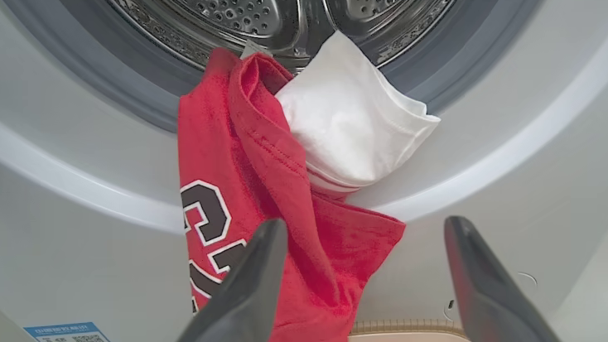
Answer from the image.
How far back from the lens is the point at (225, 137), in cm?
17.7
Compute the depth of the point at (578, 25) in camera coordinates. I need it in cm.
22.2
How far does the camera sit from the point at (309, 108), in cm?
19.8
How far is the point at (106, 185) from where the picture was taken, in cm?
28.7
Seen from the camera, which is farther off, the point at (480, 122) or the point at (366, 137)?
point at (480, 122)
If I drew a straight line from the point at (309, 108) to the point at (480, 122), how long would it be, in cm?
12.9
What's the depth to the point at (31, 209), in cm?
28.1
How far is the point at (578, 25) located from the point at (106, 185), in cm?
31.6
